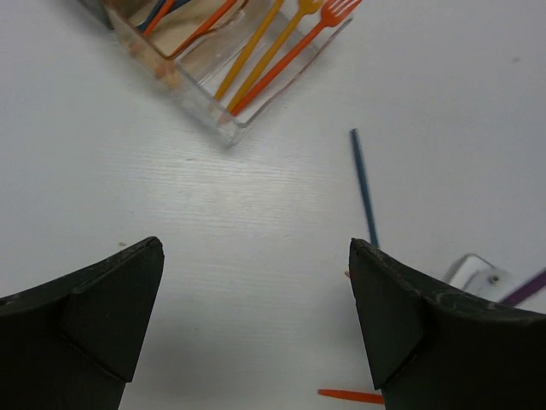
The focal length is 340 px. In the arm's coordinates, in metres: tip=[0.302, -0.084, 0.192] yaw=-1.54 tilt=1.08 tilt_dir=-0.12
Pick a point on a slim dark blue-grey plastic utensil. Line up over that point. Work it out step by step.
Slim dark blue-grey plastic utensil: pixel (364, 188)
Going straight down, the gripper lands at: (211, 256)
Gap right in the image ≈ 0.162 m
Gap up in the image ≈ 0.074 m
Image right, in the arm's axes = (cos(yaw), sin(yaw)) = (cos(-1.54), sin(-1.54)) = (0.031, -1.000)
Image up, in the arm's axes = (-sin(yaw), cos(yaw)) = (1.000, 0.031)
Move = gap right × image right + gap up × image up = 0.162 × (0.031, -1.000) + 0.074 × (1.000, 0.031) = (0.079, -0.160) m
Target = tip + move = (0.302, -0.084) + (0.079, -0.160) = (0.381, -0.244) m
Length of the move = √(0.079² + (-0.160)²) = 0.178 m
Lined up to begin with (within 0.02 m)? 0.178 ≥ 0.02, so no
